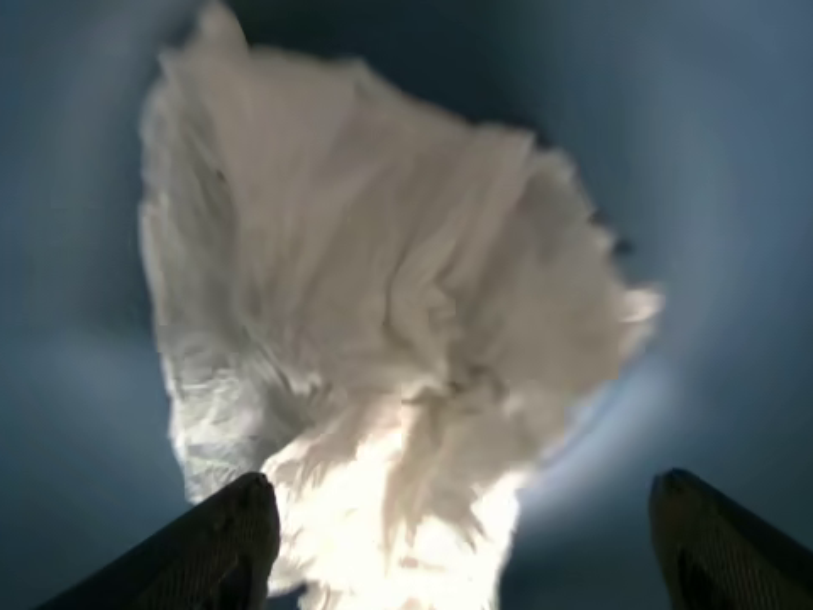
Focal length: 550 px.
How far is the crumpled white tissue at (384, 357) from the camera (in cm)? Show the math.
Real size ≈ 9.1 cm
Edge pixels: (143, 257), (565, 433)
Size in pixels = sqrt((565 - 143)^2 + (433 - 257)^2) = 457 px
Depth = focal length * real size / size in pixels = 550 * 9.1 / 457 = 11.0 cm
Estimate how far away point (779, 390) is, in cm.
11.3
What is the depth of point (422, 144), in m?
0.105
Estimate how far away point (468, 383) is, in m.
0.108
